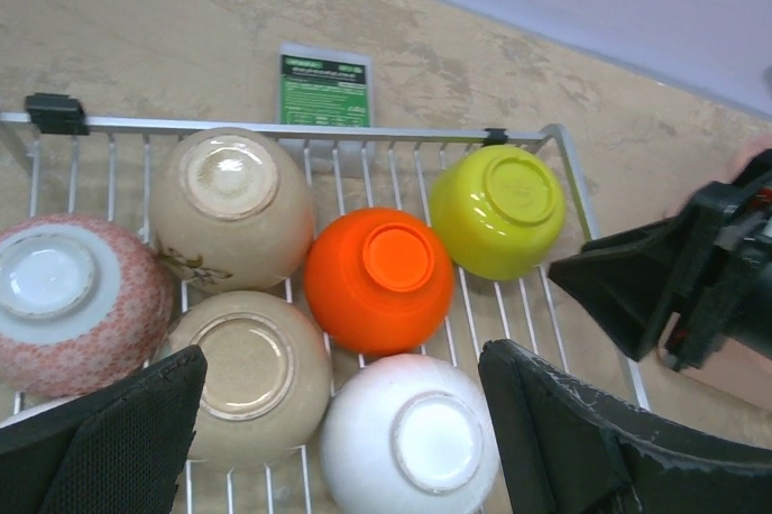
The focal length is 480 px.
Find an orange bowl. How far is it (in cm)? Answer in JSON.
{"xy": [377, 273], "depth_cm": 30.2}
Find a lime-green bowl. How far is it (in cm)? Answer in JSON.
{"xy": [496, 198], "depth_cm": 35.1}
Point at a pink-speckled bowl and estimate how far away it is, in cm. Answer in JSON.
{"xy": [66, 297], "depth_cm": 25.0}
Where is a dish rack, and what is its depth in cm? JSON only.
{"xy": [245, 499], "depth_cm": 33.0}
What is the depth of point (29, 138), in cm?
37.3
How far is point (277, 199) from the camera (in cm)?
29.4
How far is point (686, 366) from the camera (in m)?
0.235
